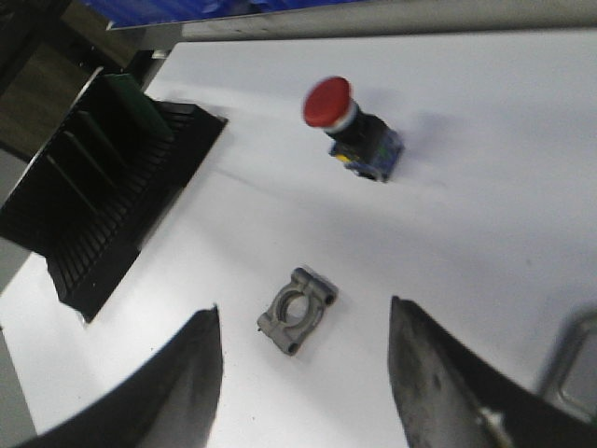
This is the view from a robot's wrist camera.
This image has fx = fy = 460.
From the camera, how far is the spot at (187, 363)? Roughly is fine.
Seen from the camera, the spot at (187, 363) lies at a depth of 87 mm.

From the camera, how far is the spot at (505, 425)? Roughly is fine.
Seen from the camera, the spot at (505, 425) lies at a depth of 65 mm.

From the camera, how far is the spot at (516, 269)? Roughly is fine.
Seen from the camera, the spot at (516, 269) lies at a depth of 247 mm.

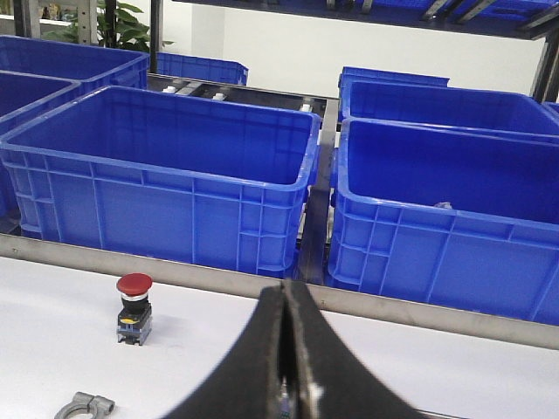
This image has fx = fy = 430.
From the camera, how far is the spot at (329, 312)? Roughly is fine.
Seen from the camera, the spot at (329, 312) lies at a depth of 595 mm.

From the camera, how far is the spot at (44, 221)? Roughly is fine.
Seen from the camera, the spot at (44, 221) lies at a depth of 644 mm.

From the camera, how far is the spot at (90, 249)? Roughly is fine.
Seen from the camera, the spot at (90, 249) lies at a depth of 633 mm.

